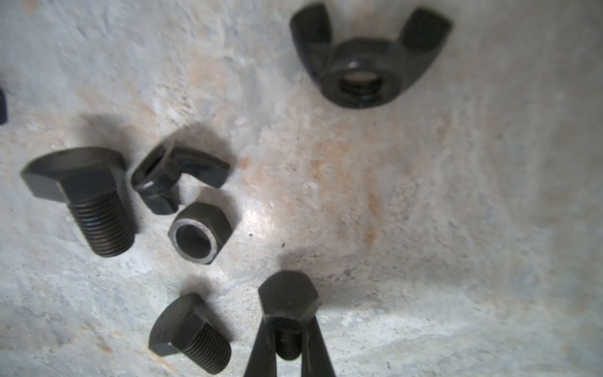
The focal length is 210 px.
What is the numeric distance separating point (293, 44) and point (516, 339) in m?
0.14

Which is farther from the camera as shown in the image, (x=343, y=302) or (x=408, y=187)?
(x=343, y=302)

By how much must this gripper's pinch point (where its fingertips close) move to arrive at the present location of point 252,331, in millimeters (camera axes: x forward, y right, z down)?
(21, -20, 16)

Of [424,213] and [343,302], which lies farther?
[343,302]

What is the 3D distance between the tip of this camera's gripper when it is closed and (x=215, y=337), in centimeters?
4.6

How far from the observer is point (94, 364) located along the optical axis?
16.2 centimetres

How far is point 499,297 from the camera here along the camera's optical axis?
0.08 meters

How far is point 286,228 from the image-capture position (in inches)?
3.41

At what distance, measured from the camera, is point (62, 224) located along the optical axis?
10.8 centimetres

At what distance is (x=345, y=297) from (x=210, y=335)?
0.07 meters

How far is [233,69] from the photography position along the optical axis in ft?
0.22

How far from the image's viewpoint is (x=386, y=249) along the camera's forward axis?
83mm

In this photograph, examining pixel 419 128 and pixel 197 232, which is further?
pixel 197 232

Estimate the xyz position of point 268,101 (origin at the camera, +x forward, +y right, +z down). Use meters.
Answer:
(0.069, -0.008, -0.031)

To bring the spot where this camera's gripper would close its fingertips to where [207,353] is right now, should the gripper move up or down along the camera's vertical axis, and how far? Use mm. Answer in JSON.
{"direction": "down", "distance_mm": 20}

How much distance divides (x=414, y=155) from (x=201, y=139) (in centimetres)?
7.4

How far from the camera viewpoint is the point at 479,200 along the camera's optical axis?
7.0 cm

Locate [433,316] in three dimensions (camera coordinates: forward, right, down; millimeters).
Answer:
(92, 62, 47)

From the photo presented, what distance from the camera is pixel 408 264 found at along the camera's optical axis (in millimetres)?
84

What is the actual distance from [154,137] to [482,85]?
0.355 ft

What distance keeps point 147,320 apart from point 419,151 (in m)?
0.16

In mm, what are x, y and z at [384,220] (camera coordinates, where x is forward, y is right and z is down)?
(78, 35, 6)

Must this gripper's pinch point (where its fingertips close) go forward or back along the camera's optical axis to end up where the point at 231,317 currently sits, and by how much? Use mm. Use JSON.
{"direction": "forward", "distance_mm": 19}

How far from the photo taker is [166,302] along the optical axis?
0.12 metres
